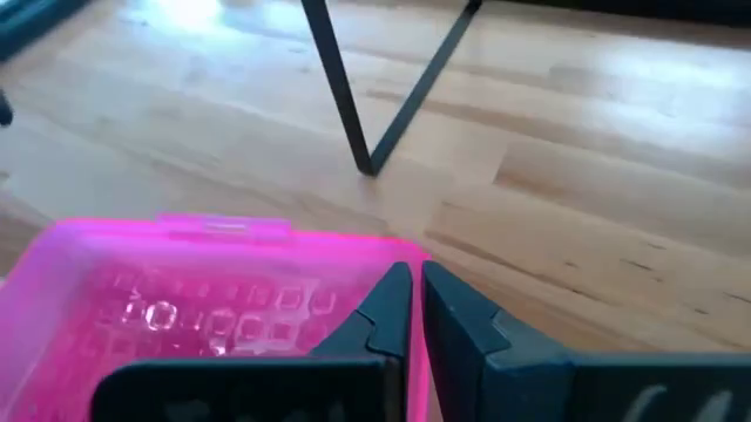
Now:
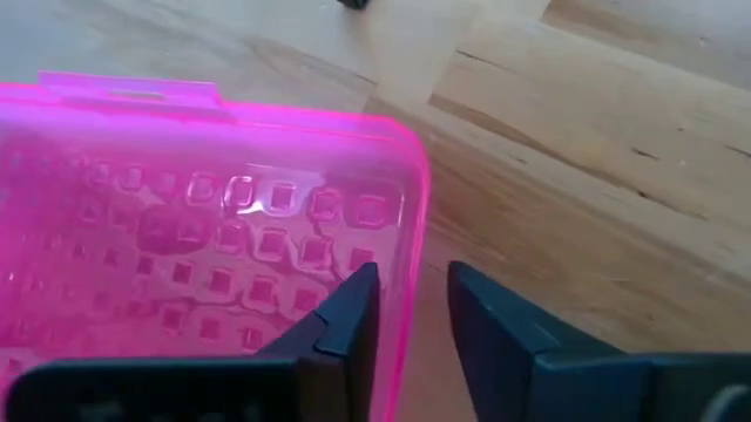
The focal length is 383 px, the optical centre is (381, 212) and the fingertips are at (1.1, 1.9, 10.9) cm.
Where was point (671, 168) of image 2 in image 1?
[590, 273]
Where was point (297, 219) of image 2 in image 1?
[331, 317]
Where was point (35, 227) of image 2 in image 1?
[113, 332]
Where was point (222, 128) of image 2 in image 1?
[284, 251]
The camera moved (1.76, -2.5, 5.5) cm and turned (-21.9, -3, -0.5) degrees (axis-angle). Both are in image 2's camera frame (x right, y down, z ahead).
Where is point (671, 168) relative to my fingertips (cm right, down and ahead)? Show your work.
In image 1: (590, 273)
Lens distortion: small
Corrected for the turn = (590, 273) rotated by (21.9, 3, 0.5) degrees = (620, 126)
Disparity in x = 620 - 671 = -51 px
Pixels from centre = 620 - 381 = 239 px
Depth = (focal length · move right - pixels from centre · move ahead) / disparity = (383 · 1.76 - 239 · 5.5) / (-51) = (674.08 - 1314.5) / (-51) = -640.42 / (-51) = 12.6 cm
Right of the camera ≈ 9.7 cm
Down from the camera ≈ -1.5 cm
Offset = (right, down, depth) - fingertips = (9.7, -1.5, 12.6) - (1.1, 1.9, 10.9) = (8.6, -3.4, 1.7) cm
Is that point where the fingertips would close? no
